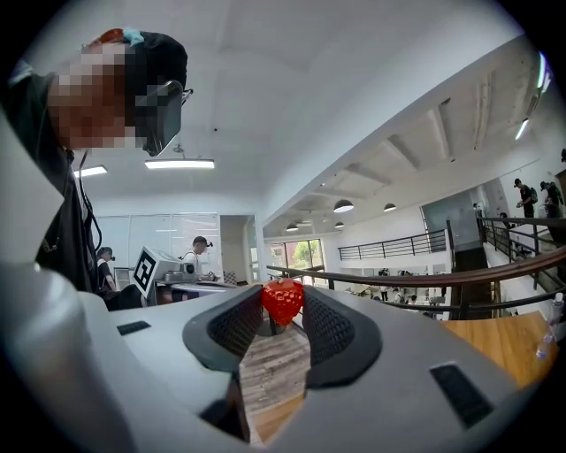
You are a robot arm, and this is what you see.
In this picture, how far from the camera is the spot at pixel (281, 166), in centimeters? Depth: 201.2 centimeters.
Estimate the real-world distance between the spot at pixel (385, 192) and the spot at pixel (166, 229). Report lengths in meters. approx 6.588 meters
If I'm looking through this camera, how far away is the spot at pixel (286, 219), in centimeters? Looks like 520.4 centimeters.
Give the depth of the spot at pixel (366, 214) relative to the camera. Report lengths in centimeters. Around 502.9 centimeters.
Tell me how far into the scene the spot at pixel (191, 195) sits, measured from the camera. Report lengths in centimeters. It's about 235.3 centimeters away.
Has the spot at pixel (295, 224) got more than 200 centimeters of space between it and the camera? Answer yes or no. Yes
